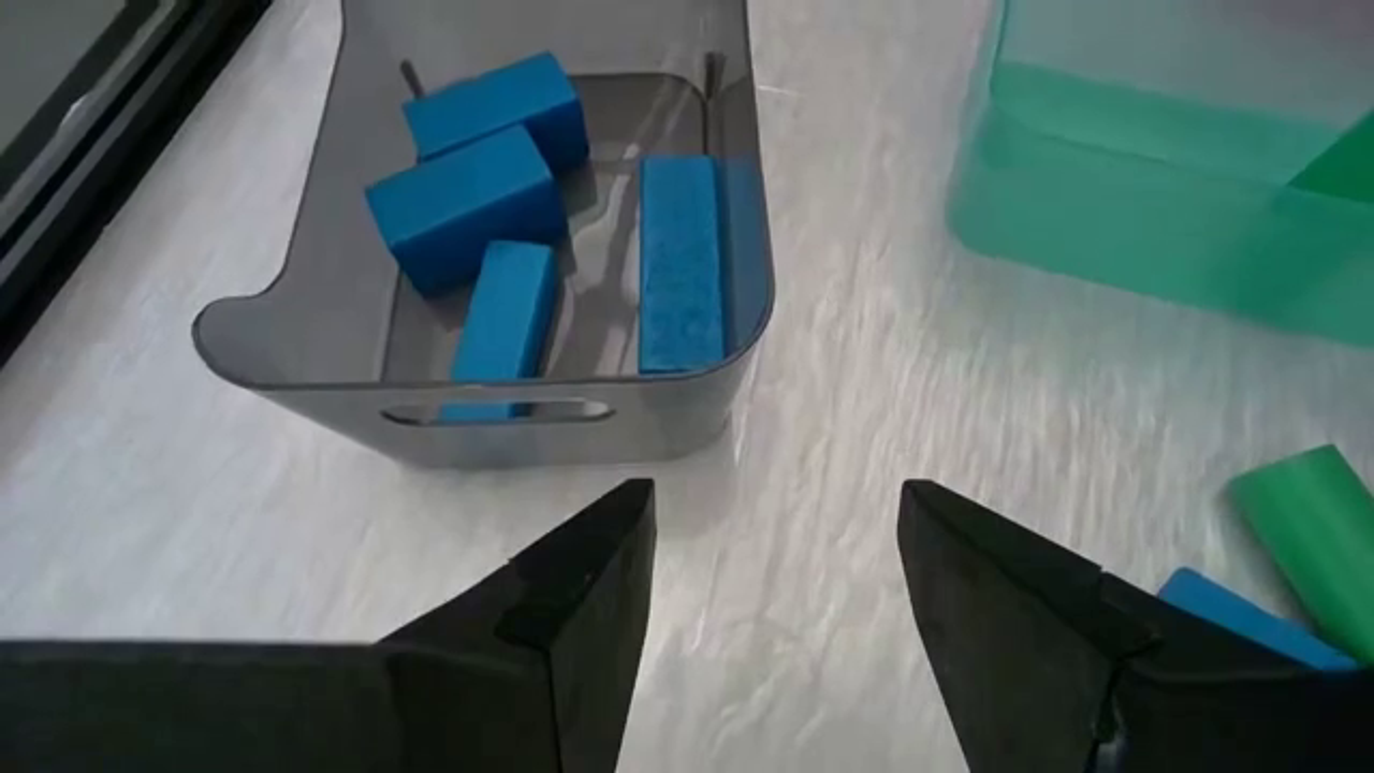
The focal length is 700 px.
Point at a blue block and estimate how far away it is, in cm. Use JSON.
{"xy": [522, 95], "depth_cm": 25.5}
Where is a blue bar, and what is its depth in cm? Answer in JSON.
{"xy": [679, 211], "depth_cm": 24.9}
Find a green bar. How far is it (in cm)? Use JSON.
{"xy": [1304, 501], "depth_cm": 20.6}
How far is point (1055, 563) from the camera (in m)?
0.074
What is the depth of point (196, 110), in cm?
30.1
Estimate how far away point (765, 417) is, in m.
0.241
